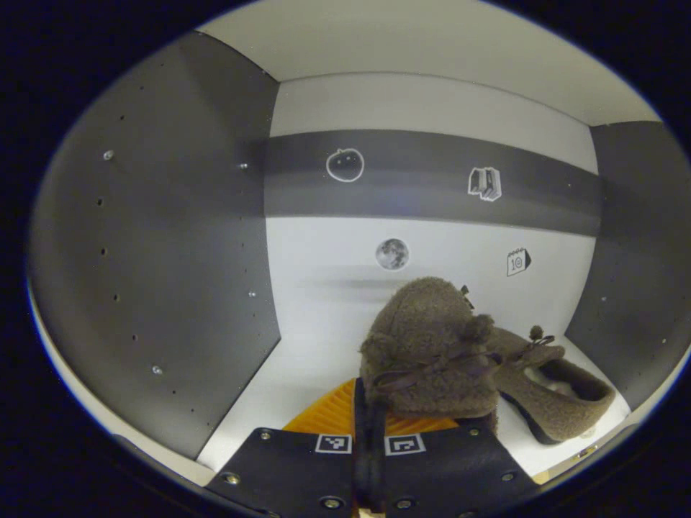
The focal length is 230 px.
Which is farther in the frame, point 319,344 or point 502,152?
point 319,344

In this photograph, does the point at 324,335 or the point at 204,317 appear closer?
the point at 204,317

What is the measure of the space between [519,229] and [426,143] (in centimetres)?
18.3

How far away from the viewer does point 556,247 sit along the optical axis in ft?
0.785

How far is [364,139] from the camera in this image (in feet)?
0.831

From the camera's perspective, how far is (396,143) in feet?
0.813

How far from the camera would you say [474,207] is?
0.254 meters

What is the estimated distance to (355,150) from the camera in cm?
26.0

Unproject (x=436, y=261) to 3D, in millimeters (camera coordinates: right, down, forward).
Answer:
(120, 4, 286)

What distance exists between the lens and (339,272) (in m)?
0.316

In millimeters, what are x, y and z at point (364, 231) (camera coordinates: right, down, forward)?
(24, -40, 291)

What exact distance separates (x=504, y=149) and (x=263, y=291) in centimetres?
39.6

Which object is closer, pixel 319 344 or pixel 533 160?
pixel 533 160

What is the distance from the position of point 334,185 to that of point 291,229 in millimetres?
90

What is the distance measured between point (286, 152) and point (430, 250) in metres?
0.244

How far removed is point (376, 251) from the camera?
0.975ft

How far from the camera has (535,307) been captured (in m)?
0.274

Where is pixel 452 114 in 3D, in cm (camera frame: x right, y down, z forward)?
(13.3, -21.6, 21.9)

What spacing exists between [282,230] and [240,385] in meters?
0.243

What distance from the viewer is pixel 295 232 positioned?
12.13 inches

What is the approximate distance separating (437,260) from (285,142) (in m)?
0.277
